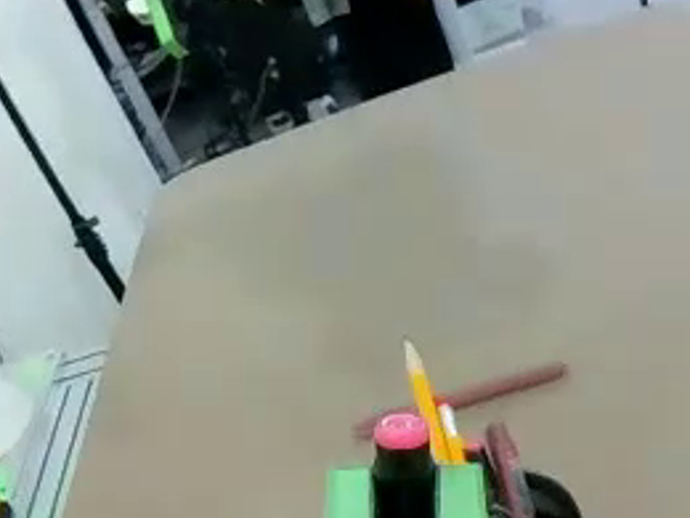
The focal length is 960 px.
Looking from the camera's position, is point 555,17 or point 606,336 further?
point 555,17

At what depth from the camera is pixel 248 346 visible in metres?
0.745

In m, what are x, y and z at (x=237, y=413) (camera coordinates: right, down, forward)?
(-0.078, 0.110, 0.683)

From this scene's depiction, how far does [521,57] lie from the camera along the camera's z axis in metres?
0.956

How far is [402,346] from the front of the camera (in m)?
0.672

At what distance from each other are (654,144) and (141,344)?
1.499 ft

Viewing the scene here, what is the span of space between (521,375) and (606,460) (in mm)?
94

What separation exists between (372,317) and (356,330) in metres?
0.016

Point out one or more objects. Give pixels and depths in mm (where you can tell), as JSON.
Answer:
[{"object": "yellow pencil", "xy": [425, 391]}, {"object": "black marker", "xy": [399, 490], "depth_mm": 134}]

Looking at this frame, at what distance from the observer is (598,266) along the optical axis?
65.6cm

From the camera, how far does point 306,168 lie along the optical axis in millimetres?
938

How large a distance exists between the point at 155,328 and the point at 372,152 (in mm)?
266

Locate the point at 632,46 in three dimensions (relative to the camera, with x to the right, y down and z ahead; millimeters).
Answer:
(279, -207, 894)

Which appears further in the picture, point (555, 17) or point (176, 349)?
point (555, 17)

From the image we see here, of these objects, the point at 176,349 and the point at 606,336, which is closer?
the point at 606,336

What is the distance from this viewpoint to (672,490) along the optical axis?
0.486 metres

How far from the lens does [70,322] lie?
1861 mm

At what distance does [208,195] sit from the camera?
3.215ft
